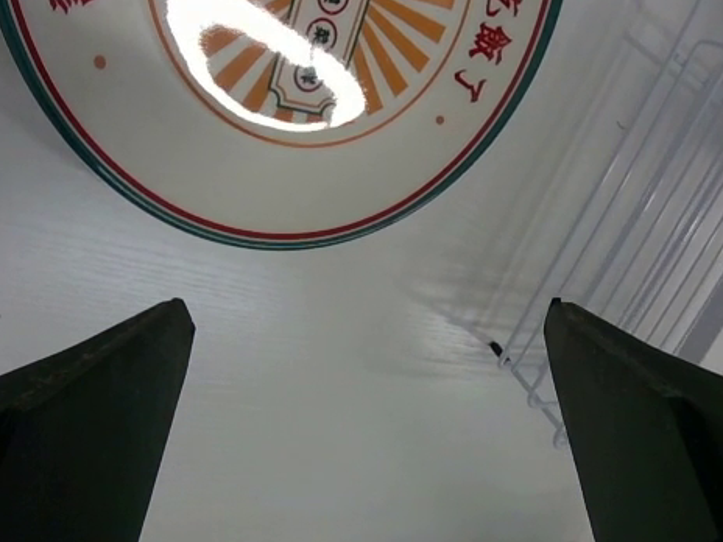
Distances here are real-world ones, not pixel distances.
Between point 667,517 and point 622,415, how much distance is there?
0.060ft

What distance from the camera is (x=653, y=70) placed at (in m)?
0.33

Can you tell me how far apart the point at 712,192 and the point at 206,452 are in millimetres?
389

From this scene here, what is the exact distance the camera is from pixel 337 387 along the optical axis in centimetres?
31.6

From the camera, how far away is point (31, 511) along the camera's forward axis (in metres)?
0.09

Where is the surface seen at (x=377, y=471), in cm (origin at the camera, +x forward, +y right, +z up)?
(37.5, 1.0, -12.0)

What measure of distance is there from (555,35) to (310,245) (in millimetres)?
155

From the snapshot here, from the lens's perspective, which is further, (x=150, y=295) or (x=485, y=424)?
(x=485, y=424)

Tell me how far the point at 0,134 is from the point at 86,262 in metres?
0.05

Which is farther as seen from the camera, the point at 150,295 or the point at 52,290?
the point at 150,295

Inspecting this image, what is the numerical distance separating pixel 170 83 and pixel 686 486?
17.5cm

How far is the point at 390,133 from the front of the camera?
0.25 meters

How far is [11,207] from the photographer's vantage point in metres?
0.19

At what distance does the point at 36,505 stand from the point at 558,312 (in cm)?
10.4

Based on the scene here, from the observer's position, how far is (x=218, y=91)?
0.662 feet

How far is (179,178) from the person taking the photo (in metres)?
0.20

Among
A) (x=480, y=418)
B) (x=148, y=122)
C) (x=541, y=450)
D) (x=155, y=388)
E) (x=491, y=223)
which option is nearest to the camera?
(x=155, y=388)

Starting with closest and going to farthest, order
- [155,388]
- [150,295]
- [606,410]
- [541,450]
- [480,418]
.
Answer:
[606,410] → [155,388] → [150,295] → [480,418] → [541,450]

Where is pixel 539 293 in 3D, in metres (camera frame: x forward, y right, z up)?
(0.377, 0.111, -0.014)

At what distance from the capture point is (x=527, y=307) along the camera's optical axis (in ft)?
1.23

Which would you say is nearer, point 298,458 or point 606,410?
point 606,410

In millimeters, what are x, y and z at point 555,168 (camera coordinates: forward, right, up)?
(325, 106, 56)

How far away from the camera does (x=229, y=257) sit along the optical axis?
24.2 cm
